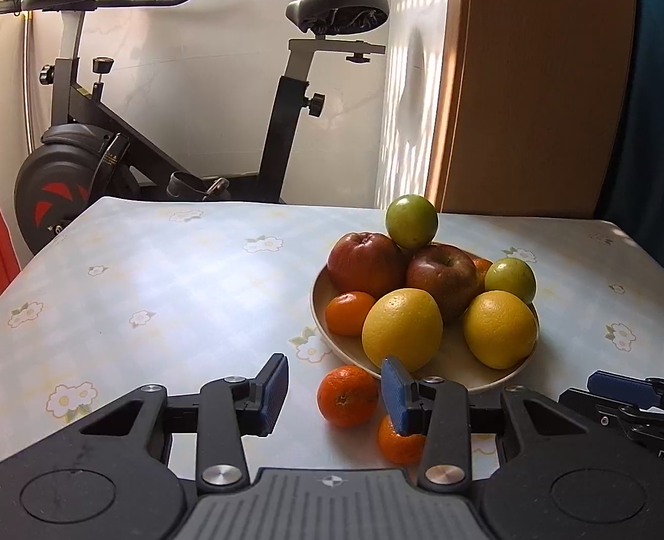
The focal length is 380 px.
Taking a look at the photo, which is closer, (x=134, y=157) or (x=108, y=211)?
(x=108, y=211)

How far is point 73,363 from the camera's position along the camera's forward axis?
254mm

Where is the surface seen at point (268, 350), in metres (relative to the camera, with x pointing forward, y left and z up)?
(0.289, 0.049, -0.063)

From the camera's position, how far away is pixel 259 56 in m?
0.928

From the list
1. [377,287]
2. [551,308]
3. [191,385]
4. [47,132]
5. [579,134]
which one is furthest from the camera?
[47,132]

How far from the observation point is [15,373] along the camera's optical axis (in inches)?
9.11

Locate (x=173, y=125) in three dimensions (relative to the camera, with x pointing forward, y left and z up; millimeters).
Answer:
(1019, 478, 437)

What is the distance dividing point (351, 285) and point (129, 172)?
783mm

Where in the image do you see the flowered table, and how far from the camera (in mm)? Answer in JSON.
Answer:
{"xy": [163, 285], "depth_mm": 350}

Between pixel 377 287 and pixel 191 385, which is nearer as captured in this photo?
pixel 191 385

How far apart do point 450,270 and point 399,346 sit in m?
0.080

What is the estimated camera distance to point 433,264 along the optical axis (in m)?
0.288

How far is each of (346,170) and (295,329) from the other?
35.69 inches

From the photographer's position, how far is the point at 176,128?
3.366ft

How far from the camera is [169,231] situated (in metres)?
0.441

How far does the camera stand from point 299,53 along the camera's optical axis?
0.691 m

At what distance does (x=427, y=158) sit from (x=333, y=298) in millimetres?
418

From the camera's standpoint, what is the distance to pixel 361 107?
3.379 feet
